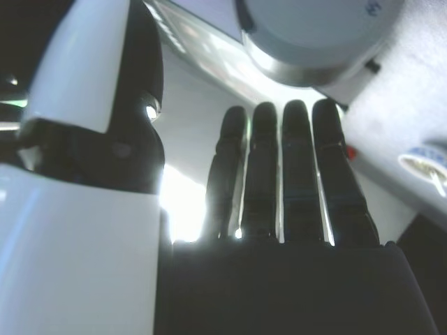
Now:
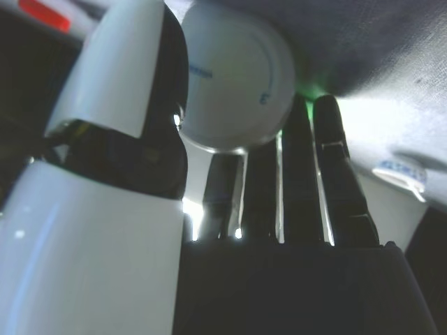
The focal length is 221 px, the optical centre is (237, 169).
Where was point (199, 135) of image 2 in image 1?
[278, 40]
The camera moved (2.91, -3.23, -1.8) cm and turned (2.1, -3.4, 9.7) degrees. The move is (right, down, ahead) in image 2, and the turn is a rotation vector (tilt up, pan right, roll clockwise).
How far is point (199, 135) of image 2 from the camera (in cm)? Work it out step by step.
In image 1: (278, 40)
Lens distortion: small
With the camera's turn undone = (278, 40) rotated by (-2.1, 3.4, -9.7) degrees = (269, 43)
Parallax in y = 43 - 135 = -92 px
Pixels from centre = 43 - 169 = -126 px
Depth = (focal length * move down - pixels from centre * move ahead) / parallax = (221 * (-3.23) - (-126) * (-1.8)) / (-92) = (-713.83 - 226.8) / (-92) = -940.63 / (-92) = 10.2 cm
